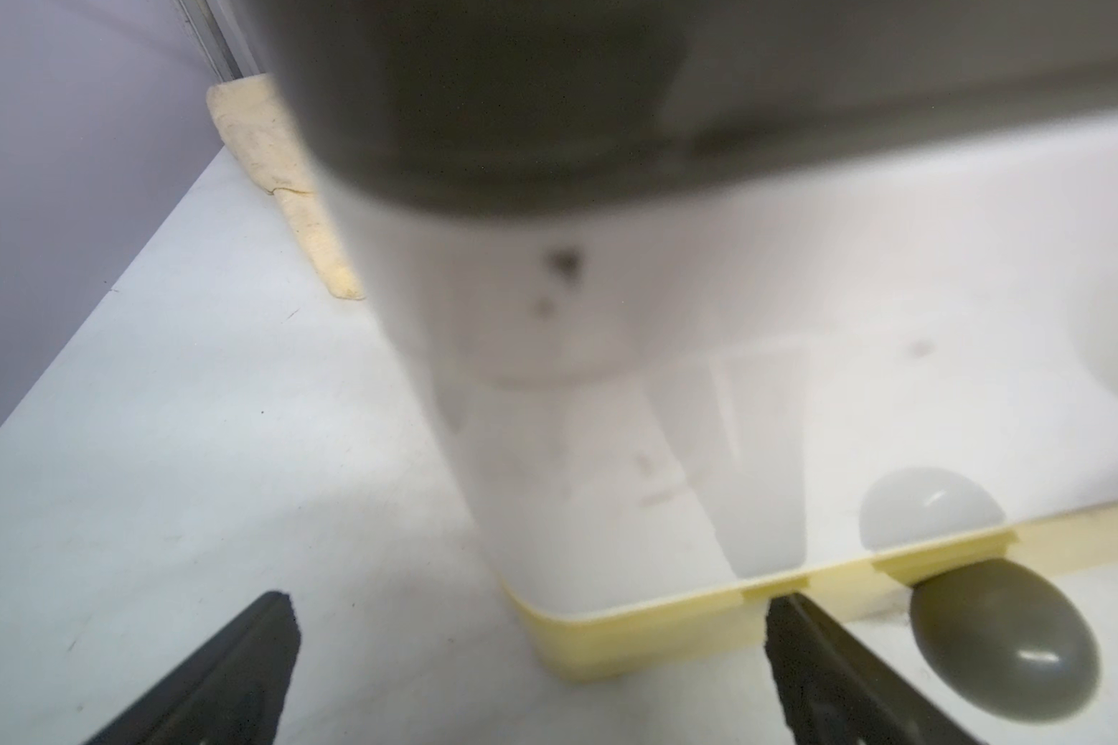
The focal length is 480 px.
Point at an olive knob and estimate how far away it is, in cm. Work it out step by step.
Pixel: (1004, 644)
Edge pixels: (954, 690), (1056, 588)
Apparent size = √((1056 - 954)² + (690 - 588)²) = 144 px
Actual size ≈ 2.7 cm
Distance = focal length × actual size / apparent size = 480 × 2.7 / 144 = 9.0 cm
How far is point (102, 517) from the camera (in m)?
0.174
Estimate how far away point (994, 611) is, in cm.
9.3
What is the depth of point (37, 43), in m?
0.251
